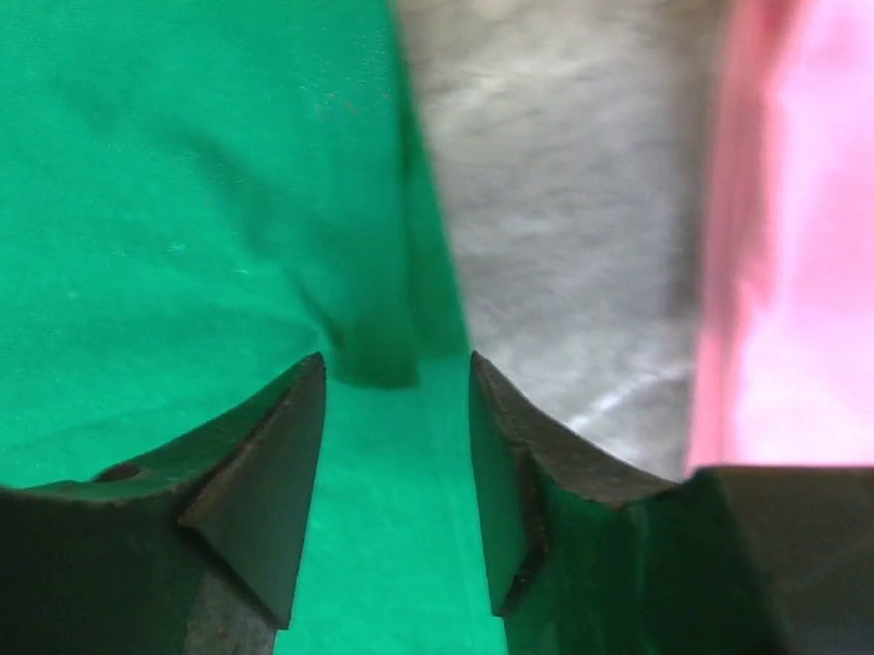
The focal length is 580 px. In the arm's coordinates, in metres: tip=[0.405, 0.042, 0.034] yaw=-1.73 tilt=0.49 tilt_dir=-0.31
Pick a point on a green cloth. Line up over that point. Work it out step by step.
Green cloth: at (184, 196)
Spot straight below the gripper: (392, 339)
Gap right in the image ≈ -0.053 m
Gap up in the image ≈ 0.042 m
Image right, in the arm's axes = (cos(yaw), sin(yaw)) = (cos(-1.73), sin(-1.73)) = (-0.159, -0.987)
Image up, in the arm's axes = (-sin(yaw), cos(yaw)) = (0.987, -0.159)
Move = gap right × image right + gap up × image up = -0.053 × (-0.159, -0.987) + 0.042 × (0.987, -0.159) = (0.050, 0.046) m
Goal = tip + move = (0.405, 0.042) + (0.050, 0.046) = (0.455, 0.088) m
Length of the move = √(0.050² + 0.046²) = 0.068 m
Lined up already (within 0.02 m)? 0.068 ≥ 0.02, so no
